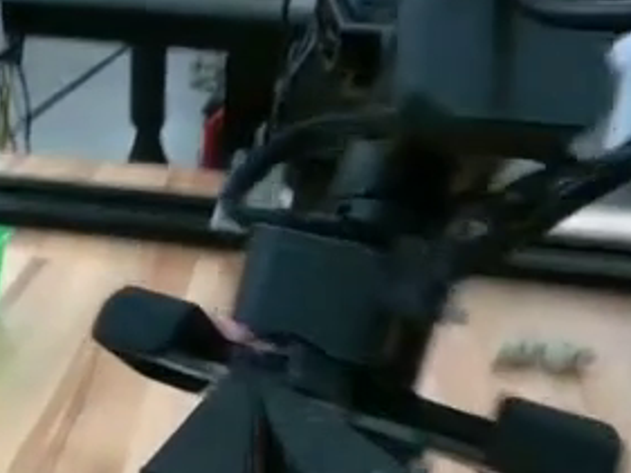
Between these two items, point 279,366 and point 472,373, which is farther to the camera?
point 472,373

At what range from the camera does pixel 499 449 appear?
235mm

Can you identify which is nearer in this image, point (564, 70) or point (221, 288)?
point (564, 70)

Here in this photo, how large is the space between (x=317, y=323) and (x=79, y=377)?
0.265 metres

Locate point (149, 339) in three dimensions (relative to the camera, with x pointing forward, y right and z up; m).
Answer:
(0.269, -0.063, -0.039)

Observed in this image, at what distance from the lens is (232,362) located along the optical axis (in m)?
0.260

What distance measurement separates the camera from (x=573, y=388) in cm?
49.1

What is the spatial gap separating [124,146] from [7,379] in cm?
280.5

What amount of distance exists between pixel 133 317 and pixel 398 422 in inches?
4.27

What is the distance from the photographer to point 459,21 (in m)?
0.223

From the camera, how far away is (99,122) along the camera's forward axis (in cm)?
337.1

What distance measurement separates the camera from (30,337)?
460 mm

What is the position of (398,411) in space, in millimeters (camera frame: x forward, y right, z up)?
(243, 26, -58)

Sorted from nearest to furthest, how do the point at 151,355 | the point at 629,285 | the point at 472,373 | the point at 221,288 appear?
the point at 151,355 < the point at 472,373 < the point at 221,288 < the point at 629,285

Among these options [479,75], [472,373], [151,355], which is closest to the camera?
[479,75]

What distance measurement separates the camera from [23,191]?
63.6cm

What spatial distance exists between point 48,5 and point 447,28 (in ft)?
2.653

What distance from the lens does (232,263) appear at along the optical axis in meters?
0.587

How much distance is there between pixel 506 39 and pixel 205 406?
16.5 centimetres

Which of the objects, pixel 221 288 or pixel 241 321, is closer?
pixel 241 321

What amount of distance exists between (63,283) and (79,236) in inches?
3.17

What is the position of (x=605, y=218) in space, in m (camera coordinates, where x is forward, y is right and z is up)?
(0.736, 0.265, 0.015)

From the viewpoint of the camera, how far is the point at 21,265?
545 millimetres
